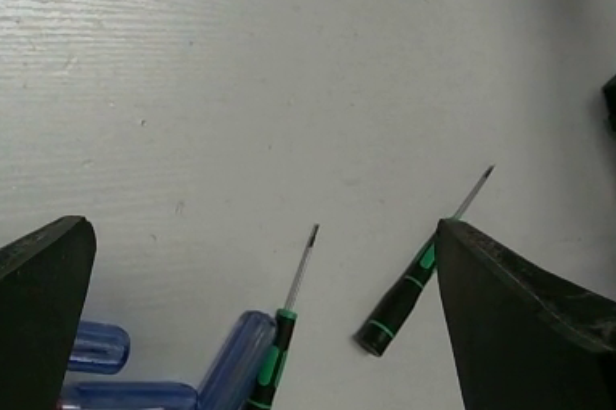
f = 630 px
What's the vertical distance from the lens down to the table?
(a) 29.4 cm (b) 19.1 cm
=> a
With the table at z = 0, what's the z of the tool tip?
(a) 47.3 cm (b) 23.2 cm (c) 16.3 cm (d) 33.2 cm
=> c
